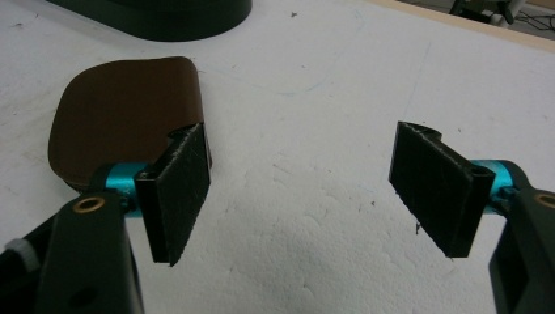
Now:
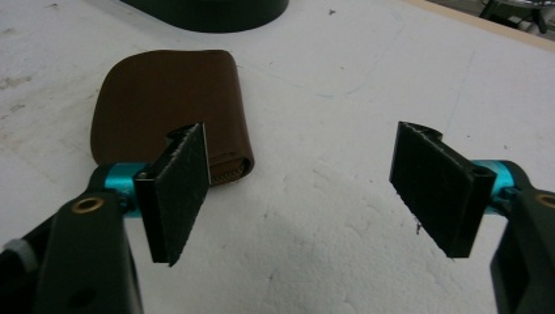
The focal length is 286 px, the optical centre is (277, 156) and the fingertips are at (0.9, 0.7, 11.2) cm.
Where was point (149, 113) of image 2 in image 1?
[108, 121]
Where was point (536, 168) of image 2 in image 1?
[488, 147]
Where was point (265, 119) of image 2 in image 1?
[226, 120]
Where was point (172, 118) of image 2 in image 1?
[131, 124]
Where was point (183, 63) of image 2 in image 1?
[143, 71]
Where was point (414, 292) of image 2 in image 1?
[370, 272]
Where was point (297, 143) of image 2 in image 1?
[258, 140]
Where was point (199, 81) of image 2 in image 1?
[158, 87]
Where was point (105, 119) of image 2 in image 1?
[63, 129]
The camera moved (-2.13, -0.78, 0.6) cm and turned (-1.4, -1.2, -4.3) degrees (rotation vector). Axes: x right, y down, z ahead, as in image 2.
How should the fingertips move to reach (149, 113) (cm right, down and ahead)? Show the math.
Same point in image 1: (108, 121)
Lens distortion: small
With the camera's turn undone = (108, 121) rotated by (1.4, 1.2, 4.3) degrees = (119, 102)
Parallax in x = 119 - 149 = -30 px
Pixels from centre = 119 - 277 = -158 px
Depth = (focal length · move right - pixels from centre · move ahead) / parallax = (286 · (-2.13) - (-158) · 0.6) / (-30) = (-609.18 - (-94.8)) / (-30) = -514.38 / (-30) = 17.1 cm
Right of the camera = (x - centre x) · depth / focal length = (149 - 277) · 17.1 / 286 = -7.7 cm
Down from the camera = (y - centre y) · depth / focal length = (113 - 156) · 17.1 / 286 = -2.6 cm
From the fingertips = (right, down, depth) - fingertips = (-7.7, -2.6, 17.1) - (0.9, 0.7, 11.2) = (-8.6, -3.3, 5.9) cm
Would the fingertips close on that exact spot? no
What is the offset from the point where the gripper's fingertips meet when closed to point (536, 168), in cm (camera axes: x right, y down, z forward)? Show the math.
Same point in image 1: (488, 147)
Lens distortion: small
With the camera's turn undone = (488, 147) rotated by (1.4, 1.2, 4.3) degrees = (498, 156)
Parallax in x = 498 - 536 = -38 px
Pixels from centre = 498 - 277 = 221 px
Depth = (focal length · move right - pixels from centre · move ahead) / parallax = (286 · (-2.13) - 221 · 0.6) / (-38) = (-609.18 - 132.6) / (-38) = -741.78 / (-38) = 19.5 cm
Right of the camera ≈ 17.9 cm
Down from the camera ≈ 0.8 cm
From the fingertips = (right, down, depth) - fingertips = (17.9, 0.8, 19.5) - (0.9, 0.7, 11.2) = (17.0, 0.1, 8.3) cm
Would the fingertips close on that exact spot? no
